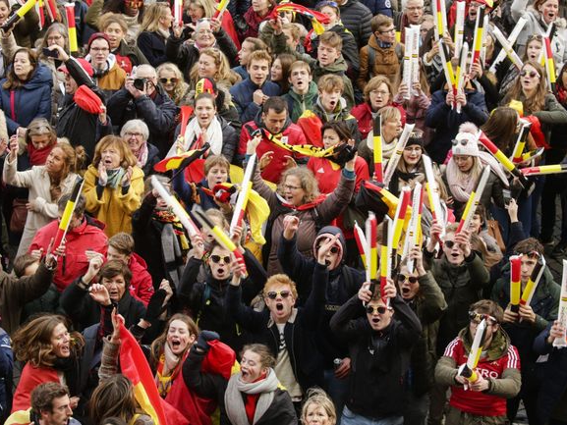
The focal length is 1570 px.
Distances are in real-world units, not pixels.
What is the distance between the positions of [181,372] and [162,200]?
2.07 m

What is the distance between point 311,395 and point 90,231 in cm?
286

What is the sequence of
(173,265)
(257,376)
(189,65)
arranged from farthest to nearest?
(189,65) > (173,265) > (257,376)

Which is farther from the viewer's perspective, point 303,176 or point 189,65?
point 189,65

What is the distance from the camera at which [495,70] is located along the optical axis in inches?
676

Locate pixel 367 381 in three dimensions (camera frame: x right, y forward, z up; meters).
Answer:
(0.64, 11.99, -1.29)

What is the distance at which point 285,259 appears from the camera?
12.8m

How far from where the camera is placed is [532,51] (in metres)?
16.4

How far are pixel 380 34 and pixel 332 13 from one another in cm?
57

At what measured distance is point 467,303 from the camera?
12873 mm

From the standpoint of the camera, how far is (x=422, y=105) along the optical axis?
15723 mm

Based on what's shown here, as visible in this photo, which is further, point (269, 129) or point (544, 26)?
point (544, 26)

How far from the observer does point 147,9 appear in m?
16.8

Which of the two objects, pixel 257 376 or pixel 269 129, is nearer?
pixel 257 376

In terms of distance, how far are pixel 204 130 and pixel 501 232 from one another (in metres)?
2.90

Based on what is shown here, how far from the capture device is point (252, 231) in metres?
13.3

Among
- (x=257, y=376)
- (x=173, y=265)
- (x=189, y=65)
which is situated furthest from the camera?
(x=189, y=65)

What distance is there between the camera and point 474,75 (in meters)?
15.7

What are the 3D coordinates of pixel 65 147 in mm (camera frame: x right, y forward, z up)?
(-1965, 14092, 584)

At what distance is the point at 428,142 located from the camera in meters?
15.8

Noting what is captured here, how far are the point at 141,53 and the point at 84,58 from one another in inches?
23.6

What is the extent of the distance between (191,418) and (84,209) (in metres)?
2.49

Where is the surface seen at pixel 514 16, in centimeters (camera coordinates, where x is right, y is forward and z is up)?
(267, 1819, 228)
